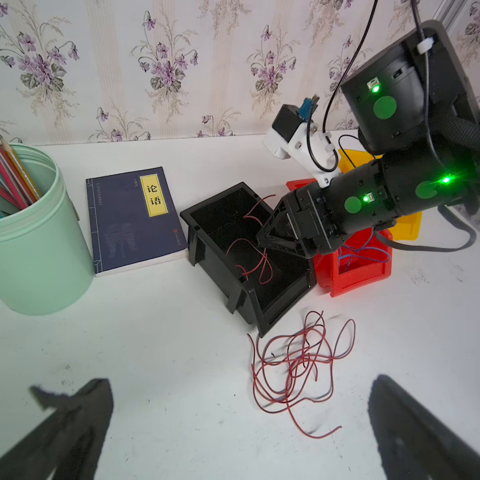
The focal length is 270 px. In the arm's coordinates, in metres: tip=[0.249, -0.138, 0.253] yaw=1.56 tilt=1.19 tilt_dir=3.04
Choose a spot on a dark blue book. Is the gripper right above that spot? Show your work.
Dark blue book: pixel (138, 237)
Going straight down, the gripper lands at: (192, 451)
Offset right in the image ≈ -0.109 m
Offset up in the image ≈ 0.242 m
Image right, in the arm's axes = (cos(yaw), sin(yaw)) = (cos(1.56), sin(1.56)) = (0.011, 1.000)
Image up, in the arm's axes = (-sin(yaw), cos(yaw)) = (-1.000, 0.011)
Move = offset right * image right + offset up * image up = -0.109 * (0.011, 1.000) + 0.242 * (-1.000, 0.011) = (-0.243, -0.106) m
Goal = tip + move = (0.249, -0.138) + (-0.243, -0.106) = (0.006, -0.244) m
Length of the move = sqrt((-0.243)^2 + (-0.106)^2) = 0.265 m
Lined up (within 0.02 m)? 0.265 >= 0.02, so no
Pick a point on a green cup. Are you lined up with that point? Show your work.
Green cup: pixel (26, 252)
Going straight down, the gripper lands at: (192, 451)
Offset right in the image ≈ -0.175 m
Offset up in the image ≈ 0.130 m
Image right, in the arm's axes = (cos(yaw), sin(yaw)) = (cos(1.56), sin(1.56)) = (0.011, 1.000)
Image up, in the arm's axes = (-sin(yaw), cos(yaw)) = (-1.000, 0.011)
Move = offset right * image right + offset up * image up = -0.175 * (0.011, 1.000) + 0.130 * (-1.000, 0.011) = (-0.132, -0.174) m
Goal = tip + move = (0.249, -0.138) + (-0.132, -0.174) = (0.117, -0.312) m
Length of the move = sqrt((-0.132)^2 + (-0.174)^2) = 0.218 m
Lined up (within 0.02 m)? 0.218 >= 0.02, so no
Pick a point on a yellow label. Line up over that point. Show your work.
Yellow label: pixel (151, 185)
Going straight down, the gripper lands at: (192, 451)
Offset right in the image ≈ -0.112 m
Offset up in the image ≈ 0.350 m
Image right, in the arm's axes = (cos(yaw), sin(yaw)) = (cos(1.56), sin(1.56)) = (0.011, 1.000)
Image up, in the arm's axes = (-sin(yaw), cos(yaw)) = (-1.000, 0.011)
Move = offset right * image right + offset up * image up = -0.112 * (0.011, 1.000) + 0.350 * (-1.000, 0.011) = (-0.351, -0.108) m
Goal = tip + move = (0.249, -0.138) + (-0.351, -0.108) = (-0.102, -0.246) m
Length of the move = sqrt((-0.351)^2 + (-0.108)^2) = 0.367 m
Already lined up (within 0.02 m)? 0.367 >= 0.02, so no
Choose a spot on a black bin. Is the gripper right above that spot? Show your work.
Black bin: pixel (218, 224)
Going straight down, the gripper lands at: (192, 451)
Offset right in the image ≈ 0.009 m
Offset up in the image ≈ 0.275 m
Image right, in the arm's axes = (cos(yaw), sin(yaw)) = (cos(1.56), sin(1.56)) = (0.011, 1.000)
Image up, in the arm's axes = (-sin(yaw), cos(yaw)) = (-1.000, 0.011)
Move = offset right * image right + offset up * image up = 0.009 * (0.011, 1.000) + 0.275 * (-1.000, 0.011) = (-0.275, 0.012) m
Goal = tip + move = (0.249, -0.138) + (-0.275, 0.012) = (-0.026, -0.126) m
Length of the move = sqrt((-0.275)^2 + 0.012^2) = 0.275 m
Lined up (within 0.02 m)? 0.275 >= 0.02, so no
